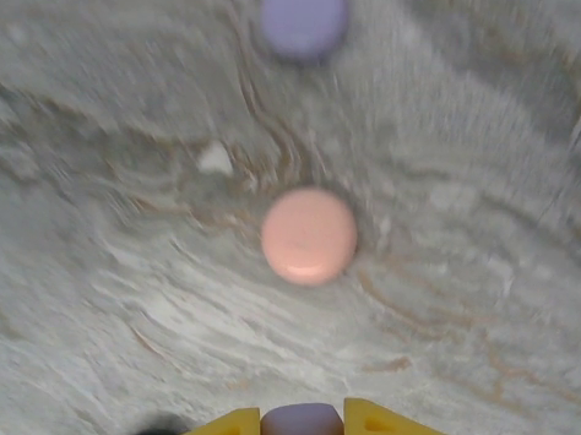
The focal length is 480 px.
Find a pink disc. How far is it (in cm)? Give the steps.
Pixel: (309, 229)
Opposite edges: (308, 188), (308, 284)
Apparent size = 284 − 188 = 96 px
True size ≈ 4.9 cm
Distance = focal length × true size ÷ apparent size = 480 × 4.9 ÷ 96 = 24.5 cm
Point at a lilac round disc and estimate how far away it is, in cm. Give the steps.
Pixel: (307, 6)
Opposite edges: (261, 15), (347, 15)
Apparent size = 347 − 261 = 86 px
True size ≈ 4.7 cm
Distance = focal length × true size ÷ apparent size = 480 × 4.7 ÷ 86 = 26.2 cm
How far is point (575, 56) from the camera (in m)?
0.238
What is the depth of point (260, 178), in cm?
27.0
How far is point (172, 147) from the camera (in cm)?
28.5
